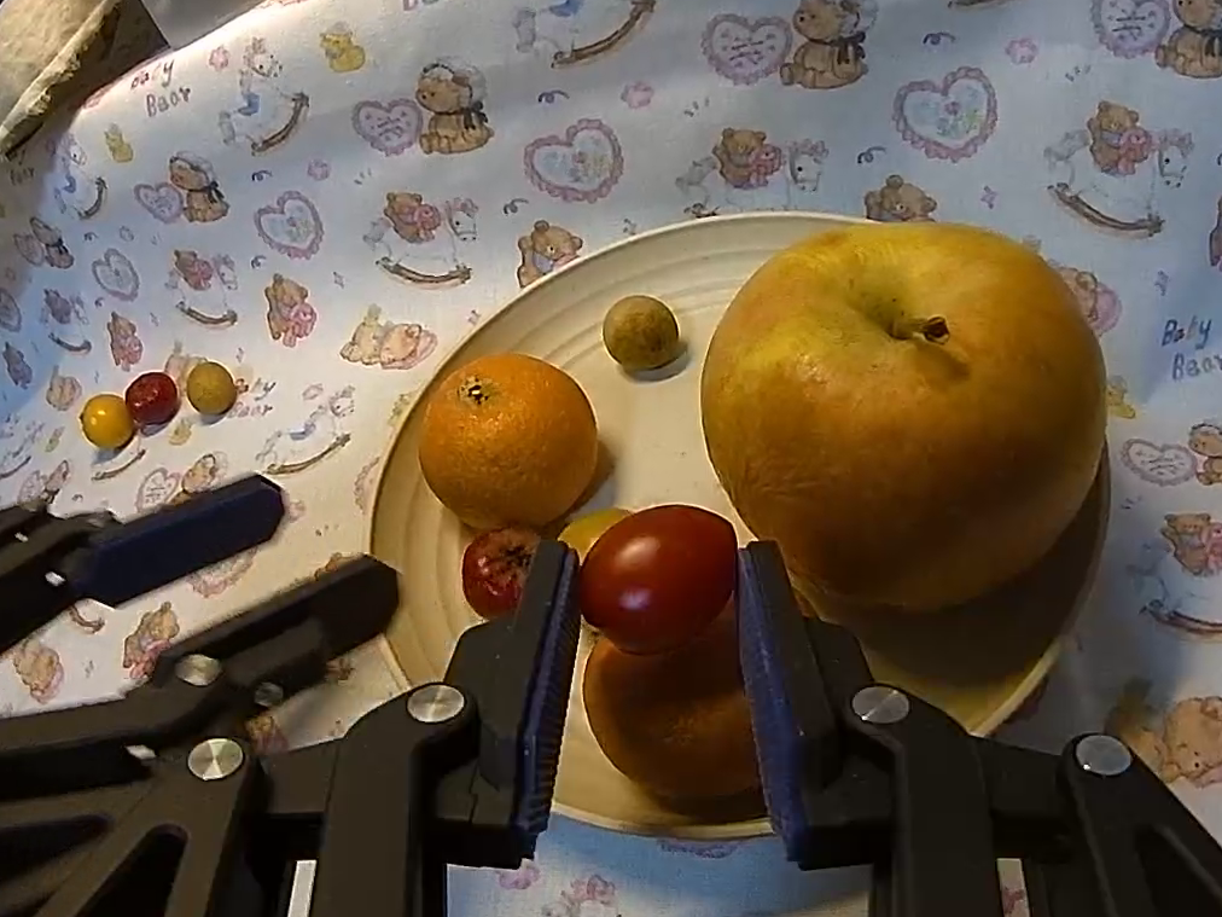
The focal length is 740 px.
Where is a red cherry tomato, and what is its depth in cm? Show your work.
Pixel: (659, 573)
Opposite edges: (657, 506), (657, 653)
Apparent size = 653 - 506 = 147 px
Actual size ≈ 2.4 cm
Depth = focal length · actual size / apparent size = 740 · 2.4 / 147 = 12.1 cm
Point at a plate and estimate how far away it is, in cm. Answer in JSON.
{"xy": [982, 661], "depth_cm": 13.7}
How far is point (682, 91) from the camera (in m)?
0.235
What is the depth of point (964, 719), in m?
0.128
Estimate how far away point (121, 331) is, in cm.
33.7
